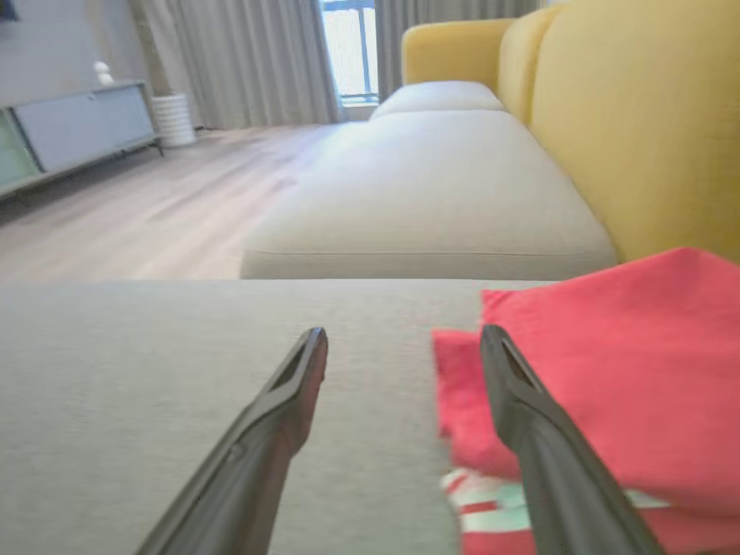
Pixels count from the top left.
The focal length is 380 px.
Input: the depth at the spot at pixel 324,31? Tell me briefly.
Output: 326cm or so.
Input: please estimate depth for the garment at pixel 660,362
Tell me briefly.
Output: Roughly 15cm.
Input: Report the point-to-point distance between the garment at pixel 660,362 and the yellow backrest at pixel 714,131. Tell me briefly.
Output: 36cm or so.
